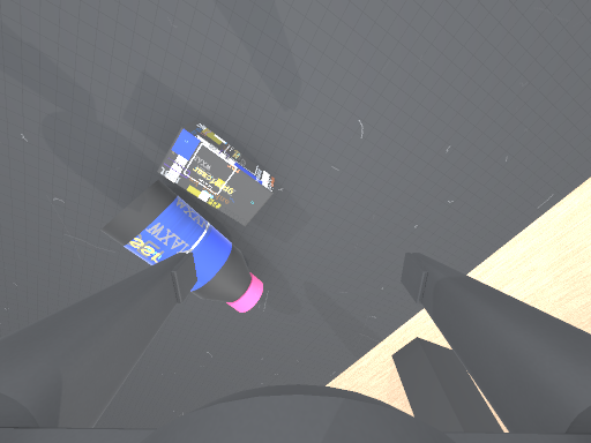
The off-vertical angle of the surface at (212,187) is 90 degrees.
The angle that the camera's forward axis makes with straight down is 32 degrees.
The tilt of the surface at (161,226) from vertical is 48 degrees.
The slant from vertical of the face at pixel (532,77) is 90 degrees.
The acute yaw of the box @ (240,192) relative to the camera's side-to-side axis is 40 degrees.
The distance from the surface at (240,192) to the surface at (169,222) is 5 centimeters.
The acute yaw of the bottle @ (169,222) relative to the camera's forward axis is 34 degrees.
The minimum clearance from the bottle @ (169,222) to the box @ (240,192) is 1 centimeter.
